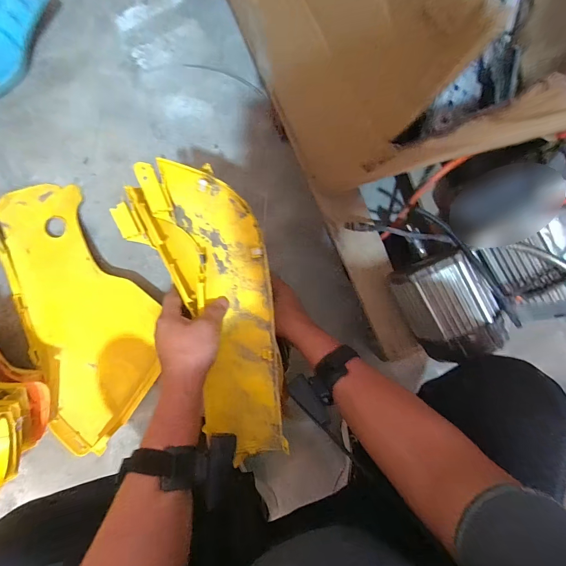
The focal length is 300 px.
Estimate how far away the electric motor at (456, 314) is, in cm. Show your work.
Opposite edges: (426, 257), (476, 357)
Physical size ≈ 18.1 cm
Size in pixels = √((476 − 426)² + (357 − 257)²) = 112 px
Distance from the camera = focal length × physical size ÷ size in pixels = 300 × 18.1 ÷ 112 = 48.5 cm
